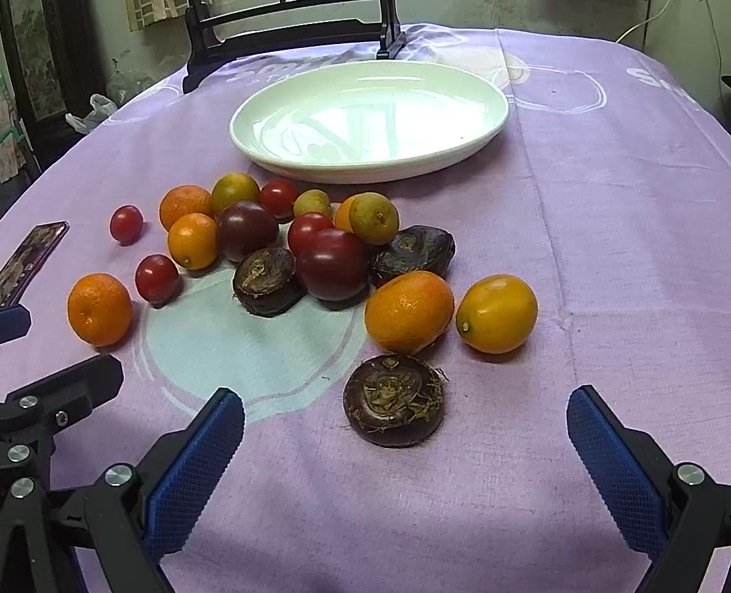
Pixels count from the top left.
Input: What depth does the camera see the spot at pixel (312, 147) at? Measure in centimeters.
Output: approximately 33.4 centimeters
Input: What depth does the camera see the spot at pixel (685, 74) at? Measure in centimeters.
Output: approximately 78.4 centimeters
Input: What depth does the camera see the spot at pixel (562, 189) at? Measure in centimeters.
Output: approximately 26.0 centimeters
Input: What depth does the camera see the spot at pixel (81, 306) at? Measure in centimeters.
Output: approximately 19.6 centimeters
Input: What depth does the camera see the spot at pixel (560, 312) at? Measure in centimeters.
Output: approximately 19.3 centimeters
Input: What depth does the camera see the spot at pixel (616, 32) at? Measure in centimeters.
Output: approximately 79.4 centimeters
